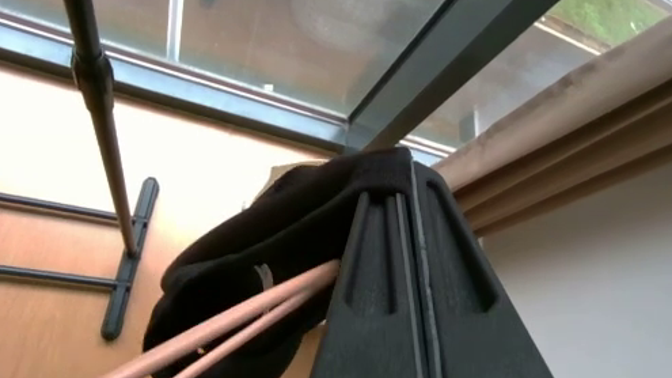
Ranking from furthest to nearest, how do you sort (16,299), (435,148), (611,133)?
(435,148) → (16,299) → (611,133)

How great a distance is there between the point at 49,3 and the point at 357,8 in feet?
2.533

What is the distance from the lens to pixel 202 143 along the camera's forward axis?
4.245ft

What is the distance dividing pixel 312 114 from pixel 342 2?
17.84 inches

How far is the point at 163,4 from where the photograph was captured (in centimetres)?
107.4

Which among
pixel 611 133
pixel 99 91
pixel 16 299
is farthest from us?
pixel 16 299

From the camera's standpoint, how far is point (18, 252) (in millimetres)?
1030

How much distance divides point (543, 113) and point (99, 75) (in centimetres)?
71.3

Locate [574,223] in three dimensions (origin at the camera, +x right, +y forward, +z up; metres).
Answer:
(0.589, 1.038, -0.085)

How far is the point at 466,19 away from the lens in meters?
0.827

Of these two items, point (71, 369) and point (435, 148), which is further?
point (435, 148)

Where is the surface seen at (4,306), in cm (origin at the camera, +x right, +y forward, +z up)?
(-70.6, 98.0, -25.2)

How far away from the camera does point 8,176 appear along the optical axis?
1.089 m

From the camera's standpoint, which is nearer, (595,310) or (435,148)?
(595,310)

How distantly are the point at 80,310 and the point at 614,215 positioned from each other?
121.9 centimetres

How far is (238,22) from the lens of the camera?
1.074 m

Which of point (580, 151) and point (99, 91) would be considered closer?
point (99, 91)

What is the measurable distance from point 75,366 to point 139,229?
1.057 feet

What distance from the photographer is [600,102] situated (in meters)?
0.698

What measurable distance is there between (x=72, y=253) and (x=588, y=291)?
1.200 m

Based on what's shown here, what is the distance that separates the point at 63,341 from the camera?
38.80 inches

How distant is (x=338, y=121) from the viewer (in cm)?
139.6

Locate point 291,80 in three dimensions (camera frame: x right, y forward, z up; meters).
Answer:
(-0.125, 1.277, 0.309)
